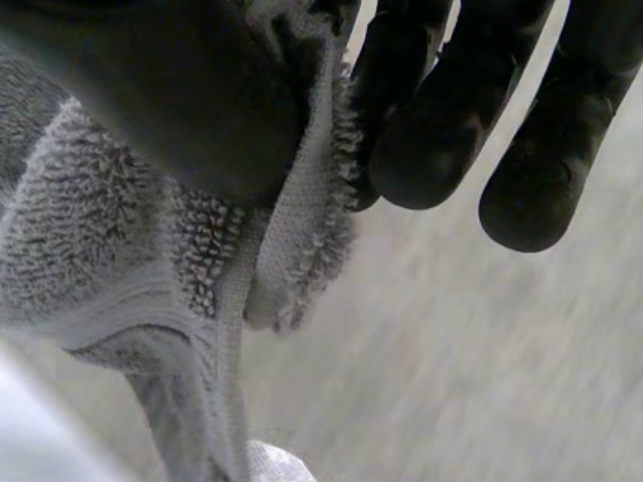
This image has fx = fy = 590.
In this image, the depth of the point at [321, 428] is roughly 22.2 in.
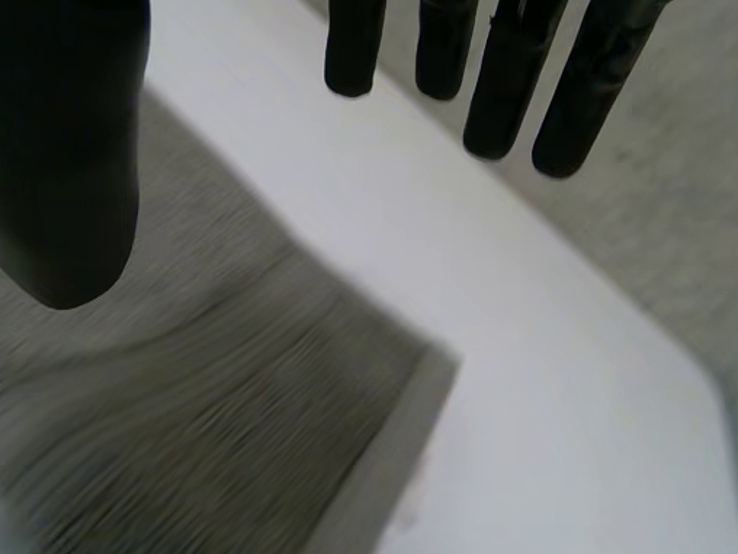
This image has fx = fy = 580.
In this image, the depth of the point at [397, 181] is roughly 19.6 in.
